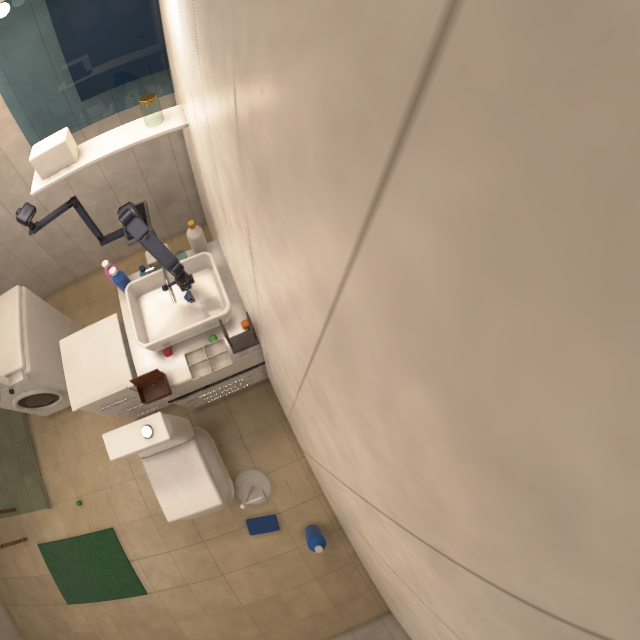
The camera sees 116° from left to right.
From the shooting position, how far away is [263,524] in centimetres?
183.4

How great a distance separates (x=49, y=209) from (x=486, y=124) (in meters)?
2.517

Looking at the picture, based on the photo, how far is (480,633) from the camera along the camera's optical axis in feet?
0.620

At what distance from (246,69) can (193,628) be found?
2.980 metres

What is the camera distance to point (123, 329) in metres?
1.509

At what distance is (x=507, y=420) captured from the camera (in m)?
0.104

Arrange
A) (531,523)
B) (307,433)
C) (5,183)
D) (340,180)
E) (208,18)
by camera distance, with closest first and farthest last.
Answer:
(531,523), (340,180), (208,18), (307,433), (5,183)

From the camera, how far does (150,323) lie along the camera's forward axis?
141.4cm

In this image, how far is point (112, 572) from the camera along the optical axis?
1504mm

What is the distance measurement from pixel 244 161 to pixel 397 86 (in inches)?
12.18

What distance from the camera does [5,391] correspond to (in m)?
1.165

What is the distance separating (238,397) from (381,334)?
7.010ft

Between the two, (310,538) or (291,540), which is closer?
(310,538)

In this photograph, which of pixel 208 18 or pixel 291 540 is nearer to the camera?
pixel 208 18

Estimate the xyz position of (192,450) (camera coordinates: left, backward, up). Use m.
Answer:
(0.722, -1.595, -0.739)

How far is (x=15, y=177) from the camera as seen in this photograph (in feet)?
3.811

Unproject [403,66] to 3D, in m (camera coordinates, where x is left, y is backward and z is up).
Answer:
(-0.028, -0.080, 0.085)

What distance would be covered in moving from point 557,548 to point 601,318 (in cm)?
10.9

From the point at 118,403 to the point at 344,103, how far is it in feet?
6.189

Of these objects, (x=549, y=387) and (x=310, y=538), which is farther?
(x=310, y=538)

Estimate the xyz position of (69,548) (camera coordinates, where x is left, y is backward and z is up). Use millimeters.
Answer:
(2004, -1491, -1828)

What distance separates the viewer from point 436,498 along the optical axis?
0.643 feet

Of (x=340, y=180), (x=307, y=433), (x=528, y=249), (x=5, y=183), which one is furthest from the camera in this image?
(x=5, y=183)
